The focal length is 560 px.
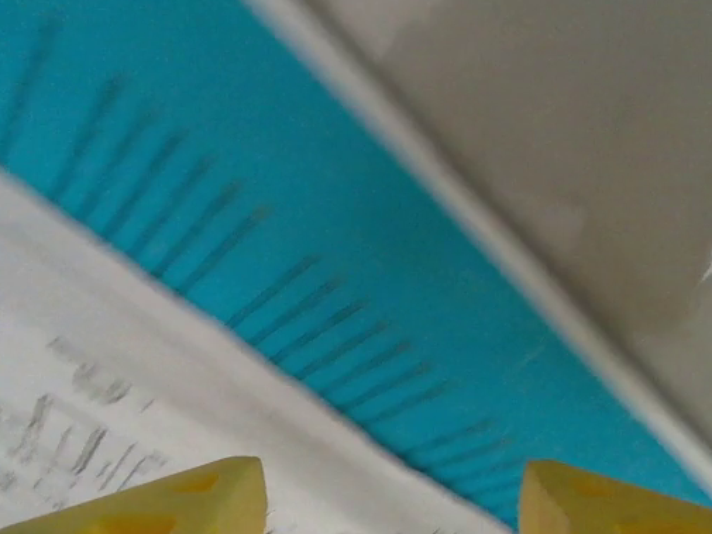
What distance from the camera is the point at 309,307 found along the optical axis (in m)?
0.111

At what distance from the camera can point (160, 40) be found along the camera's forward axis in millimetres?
87

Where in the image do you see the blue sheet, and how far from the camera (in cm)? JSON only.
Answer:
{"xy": [289, 230], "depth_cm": 10.1}

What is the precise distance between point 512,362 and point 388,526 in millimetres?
77

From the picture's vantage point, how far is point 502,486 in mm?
124

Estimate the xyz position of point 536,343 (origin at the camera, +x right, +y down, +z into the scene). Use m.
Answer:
(0.032, 0.014, 0.097)

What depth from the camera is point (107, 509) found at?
0.072 metres

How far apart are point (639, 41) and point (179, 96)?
6.8 centimetres

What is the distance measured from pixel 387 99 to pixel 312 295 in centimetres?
4.2

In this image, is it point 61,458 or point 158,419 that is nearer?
point 158,419

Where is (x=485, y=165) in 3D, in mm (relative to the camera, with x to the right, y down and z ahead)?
(19, -15, 81)

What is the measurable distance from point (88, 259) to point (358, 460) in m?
0.079

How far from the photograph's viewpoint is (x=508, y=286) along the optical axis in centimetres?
9.2

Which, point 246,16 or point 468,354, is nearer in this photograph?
point 246,16

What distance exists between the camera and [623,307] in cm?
8.7

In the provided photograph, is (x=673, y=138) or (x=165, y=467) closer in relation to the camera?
(x=673, y=138)

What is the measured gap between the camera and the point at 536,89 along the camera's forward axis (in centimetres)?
7.3

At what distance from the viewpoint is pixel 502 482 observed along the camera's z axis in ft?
0.403
